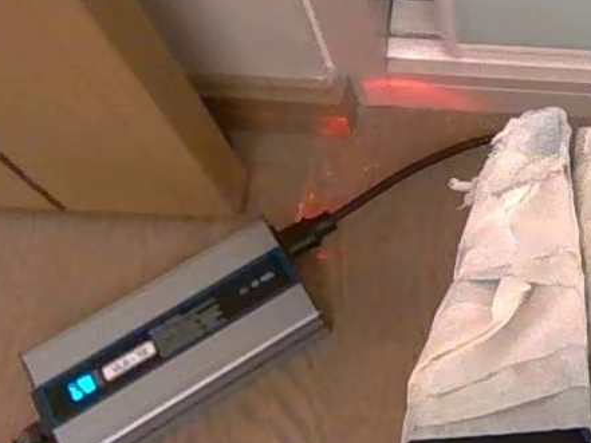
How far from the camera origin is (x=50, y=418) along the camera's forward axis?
698 mm

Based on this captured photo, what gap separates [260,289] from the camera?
70.2cm

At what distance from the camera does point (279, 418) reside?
715 mm

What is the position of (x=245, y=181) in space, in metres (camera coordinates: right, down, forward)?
(-0.040, -0.036, 0.778)

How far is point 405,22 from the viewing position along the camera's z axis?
2.484 ft

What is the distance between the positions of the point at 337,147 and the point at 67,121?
0.250m

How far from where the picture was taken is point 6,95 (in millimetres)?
609

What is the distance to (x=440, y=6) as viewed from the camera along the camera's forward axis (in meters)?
0.681

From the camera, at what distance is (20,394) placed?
770 mm

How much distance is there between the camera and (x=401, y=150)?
78.1 cm

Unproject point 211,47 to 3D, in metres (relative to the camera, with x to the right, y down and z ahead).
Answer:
(-0.066, -0.142, 0.729)

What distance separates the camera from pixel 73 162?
0.700 m

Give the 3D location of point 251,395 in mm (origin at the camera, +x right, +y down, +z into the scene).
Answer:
(-32, 139, 727)

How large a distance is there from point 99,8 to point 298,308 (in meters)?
0.280
